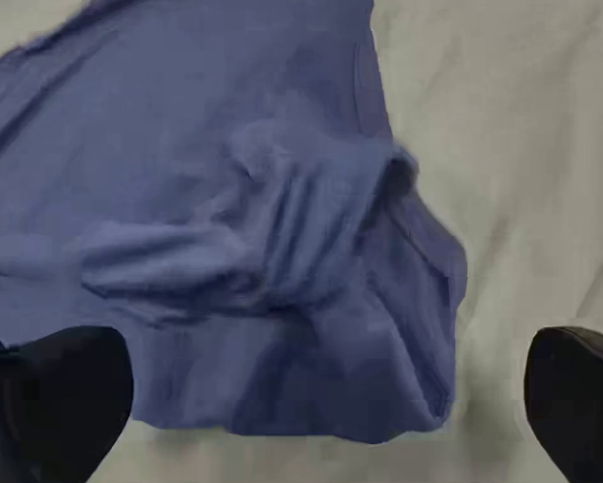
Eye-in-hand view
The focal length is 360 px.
Along the viewing direction, how far away is the point at column 117, row 183 in cm? Format: JSON
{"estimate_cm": 22.5}
Along the viewing direction, how far away is the point at column 29, row 72 in cm? Format: JSON
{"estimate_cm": 31.7}
Along the viewing direction, how far away is the point at column 249, row 107 in cm? Format: JSON
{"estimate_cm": 21.7}
